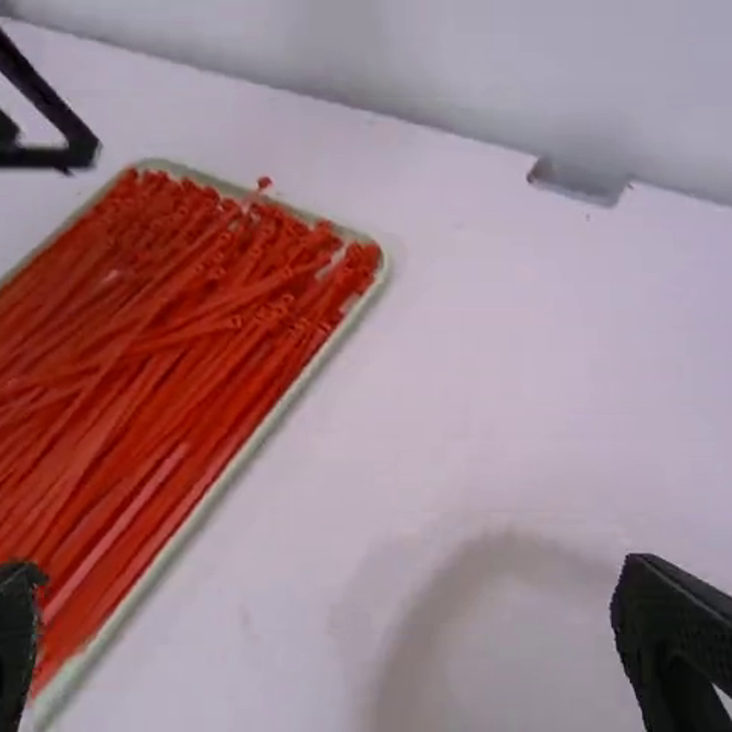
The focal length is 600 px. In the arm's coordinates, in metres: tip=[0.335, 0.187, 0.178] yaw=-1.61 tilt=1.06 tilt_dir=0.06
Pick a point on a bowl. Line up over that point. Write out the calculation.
Bowl: at (493, 626)
Where the gripper would land: (414, 713)
Gap right in the picture ≈ 0.040 m
Gap up in the picture ≈ 0.036 m
Picture right, in the arm's axes = (cos(yaw), sin(yaw)) = (cos(-1.61), sin(-1.61)) = (-0.039, -0.999)
Picture up, in the arm's axes = (-sin(yaw), cos(yaw)) = (0.999, -0.039)
Move = gap right × picture right + gap up × picture up = 0.040 × (-0.039, -0.999) + 0.036 × (0.999, -0.039) = (0.034, -0.041) m
Goal = tip + move = (0.335, 0.187) + (0.034, -0.041) = (0.369, 0.146) m
Distance to move = √(0.034² + (-0.041)²) = 0.053 m
Lined up to begin with (within 0.02 m)? 0.053 ≥ 0.02, so no
